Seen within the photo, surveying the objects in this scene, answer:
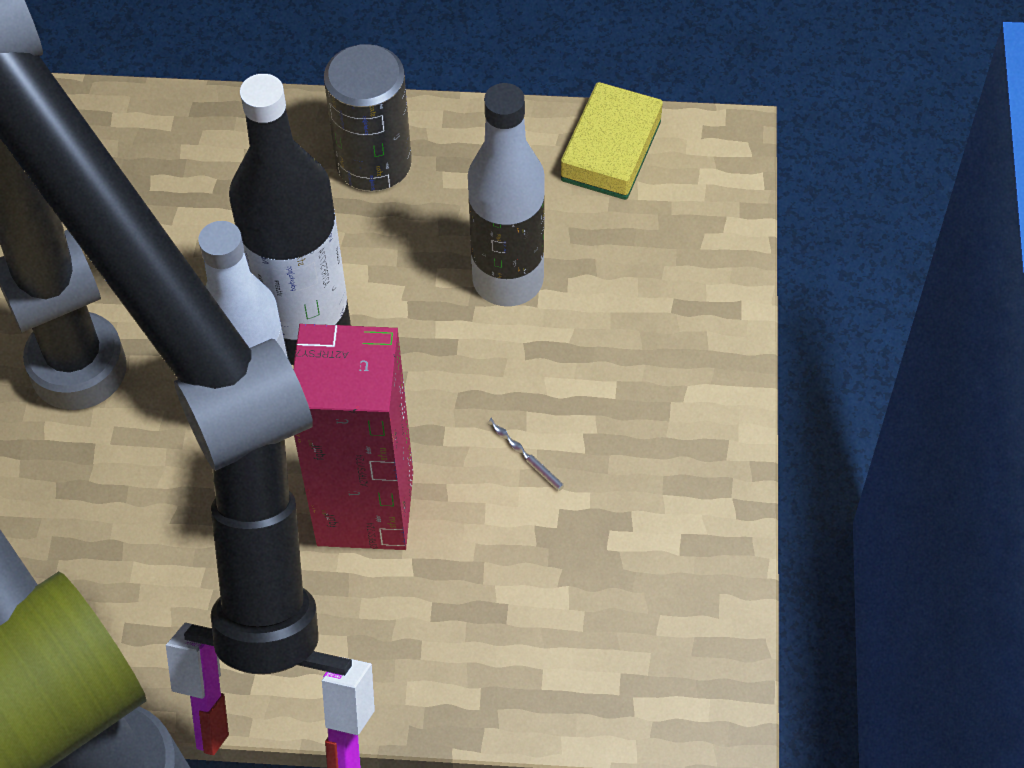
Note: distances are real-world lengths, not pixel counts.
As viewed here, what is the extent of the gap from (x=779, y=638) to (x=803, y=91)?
84.7 cm

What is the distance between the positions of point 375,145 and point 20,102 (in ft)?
1.859

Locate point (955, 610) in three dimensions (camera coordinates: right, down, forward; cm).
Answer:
(38.8, 19.8, 171.6)

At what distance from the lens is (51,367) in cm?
156.1

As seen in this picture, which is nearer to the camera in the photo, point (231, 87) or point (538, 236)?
point (538, 236)

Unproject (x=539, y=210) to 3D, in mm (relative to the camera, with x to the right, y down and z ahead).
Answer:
(22, -136, 1541)

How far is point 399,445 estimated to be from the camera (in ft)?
4.657

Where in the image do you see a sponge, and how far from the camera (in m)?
[611, 140], 1.682 m

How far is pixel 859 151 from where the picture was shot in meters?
2.721

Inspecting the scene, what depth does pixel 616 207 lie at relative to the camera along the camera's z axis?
1682 mm

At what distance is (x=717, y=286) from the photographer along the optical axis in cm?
163.8

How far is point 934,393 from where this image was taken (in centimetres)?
188.1

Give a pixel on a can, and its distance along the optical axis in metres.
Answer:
(368,117), 1.603 metres

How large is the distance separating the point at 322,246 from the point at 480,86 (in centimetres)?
134.9

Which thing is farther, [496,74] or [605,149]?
[496,74]

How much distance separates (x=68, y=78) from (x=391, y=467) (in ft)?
1.918

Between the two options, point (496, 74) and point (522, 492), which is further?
point (496, 74)

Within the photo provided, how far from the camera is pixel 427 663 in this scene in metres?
1.463

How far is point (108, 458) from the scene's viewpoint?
1557 millimetres
